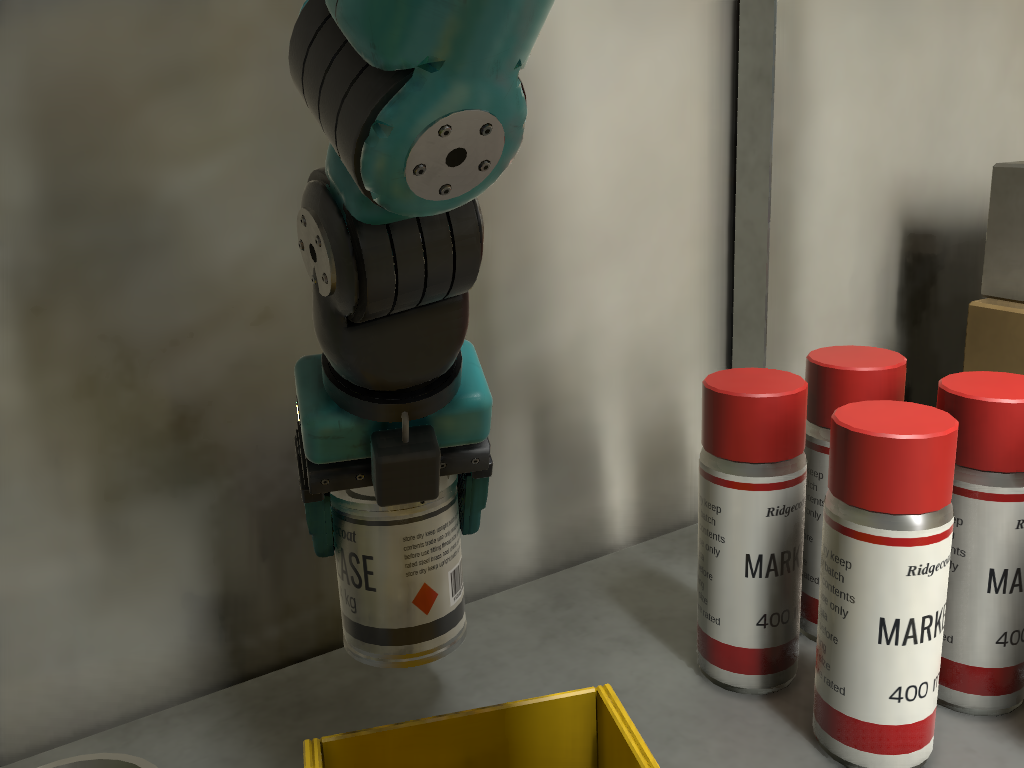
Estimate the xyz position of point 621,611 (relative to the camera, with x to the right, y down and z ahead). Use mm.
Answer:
(82, 169, 693)

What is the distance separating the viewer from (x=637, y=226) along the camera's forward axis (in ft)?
2.454

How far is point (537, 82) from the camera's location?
2.200ft

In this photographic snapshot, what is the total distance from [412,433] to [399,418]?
1.5 cm

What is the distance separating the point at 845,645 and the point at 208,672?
40.8cm

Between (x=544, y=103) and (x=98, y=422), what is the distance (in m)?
0.374

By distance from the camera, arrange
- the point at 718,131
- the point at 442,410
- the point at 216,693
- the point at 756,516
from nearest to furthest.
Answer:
1. the point at 442,410
2. the point at 756,516
3. the point at 216,693
4. the point at 718,131

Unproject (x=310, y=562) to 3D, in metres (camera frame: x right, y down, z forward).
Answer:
(-0.141, 0.125, 0.652)

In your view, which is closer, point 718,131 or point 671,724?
point 671,724

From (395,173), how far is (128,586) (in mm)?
382

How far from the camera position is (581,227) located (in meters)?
0.718

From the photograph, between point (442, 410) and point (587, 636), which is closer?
point (442, 410)

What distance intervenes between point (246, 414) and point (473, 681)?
230 millimetres

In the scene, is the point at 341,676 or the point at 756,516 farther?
the point at 341,676

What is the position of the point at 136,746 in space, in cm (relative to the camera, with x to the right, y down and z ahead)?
(-22.8, 22.0, 56.5)

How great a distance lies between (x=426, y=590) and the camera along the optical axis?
51.6cm

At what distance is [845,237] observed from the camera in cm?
88.8

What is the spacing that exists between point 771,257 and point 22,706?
26.51 inches

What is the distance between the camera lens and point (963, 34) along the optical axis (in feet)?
3.020

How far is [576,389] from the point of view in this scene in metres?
0.749

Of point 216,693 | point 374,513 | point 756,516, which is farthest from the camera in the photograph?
point 216,693

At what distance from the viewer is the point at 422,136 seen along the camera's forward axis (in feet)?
1.056

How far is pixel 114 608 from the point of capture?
0.585 m
